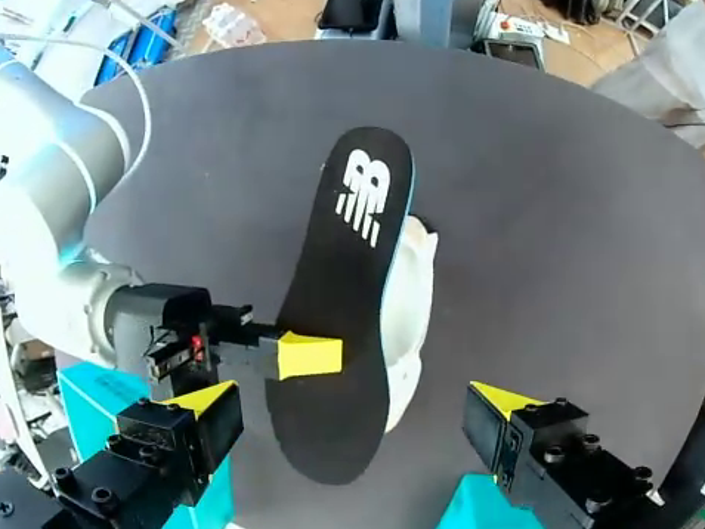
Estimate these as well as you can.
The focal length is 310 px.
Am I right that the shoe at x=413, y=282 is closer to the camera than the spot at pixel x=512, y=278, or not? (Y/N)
Y
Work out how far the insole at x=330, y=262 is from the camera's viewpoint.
Approx. 19.3 centimeters
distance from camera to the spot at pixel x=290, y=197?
Approx. 42.5 centimeters
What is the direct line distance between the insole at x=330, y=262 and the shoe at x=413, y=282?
Approx. 15.5 centimeters
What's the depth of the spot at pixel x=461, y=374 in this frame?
Approx. 39.5 centimeters
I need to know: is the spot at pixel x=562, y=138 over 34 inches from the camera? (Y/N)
N
